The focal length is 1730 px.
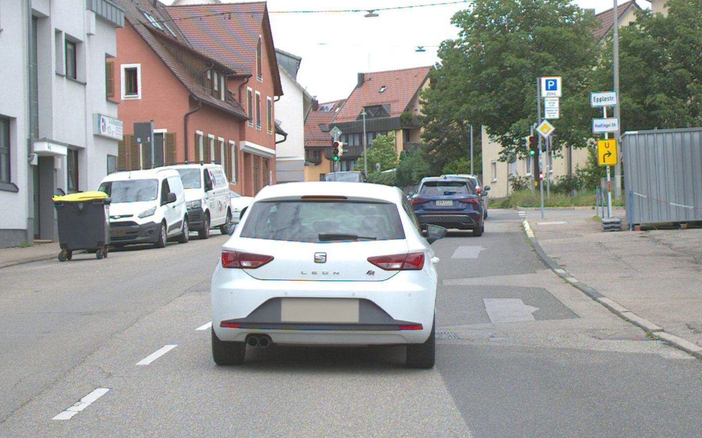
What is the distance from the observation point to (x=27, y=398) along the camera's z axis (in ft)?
39.2

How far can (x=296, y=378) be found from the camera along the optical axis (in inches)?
499

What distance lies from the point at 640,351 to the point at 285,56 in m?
65.5

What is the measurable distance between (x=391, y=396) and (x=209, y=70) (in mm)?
56029

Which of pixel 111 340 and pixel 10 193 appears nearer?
pixel 111 340

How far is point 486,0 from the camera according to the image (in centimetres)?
7992

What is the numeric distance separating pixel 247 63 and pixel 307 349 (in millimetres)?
62037

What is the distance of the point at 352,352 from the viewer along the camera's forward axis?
1248 centimetres

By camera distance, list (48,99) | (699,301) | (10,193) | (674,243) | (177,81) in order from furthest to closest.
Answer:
(177,81) → (48,99) → (10,193) → (674,243) → (699,301)

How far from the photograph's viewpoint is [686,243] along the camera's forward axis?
32915mm

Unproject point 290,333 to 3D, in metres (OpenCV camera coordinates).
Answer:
(-0.43, 0.82, 12.34)

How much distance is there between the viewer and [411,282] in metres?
12.4

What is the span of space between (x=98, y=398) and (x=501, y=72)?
222 feet

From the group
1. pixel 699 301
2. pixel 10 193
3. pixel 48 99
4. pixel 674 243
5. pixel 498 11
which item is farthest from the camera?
pixel 498 11

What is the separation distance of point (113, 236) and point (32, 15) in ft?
34.1

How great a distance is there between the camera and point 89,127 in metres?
47.5

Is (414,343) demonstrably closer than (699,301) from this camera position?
Yes

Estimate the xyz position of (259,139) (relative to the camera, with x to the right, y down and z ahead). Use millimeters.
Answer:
(-3933, -3387, 73663)

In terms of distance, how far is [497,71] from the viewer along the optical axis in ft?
257

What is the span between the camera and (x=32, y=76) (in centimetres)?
4228

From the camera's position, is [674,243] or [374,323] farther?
[674,243]

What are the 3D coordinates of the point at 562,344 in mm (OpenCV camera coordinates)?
(1896, 1122, 15489)

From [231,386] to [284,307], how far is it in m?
0.68
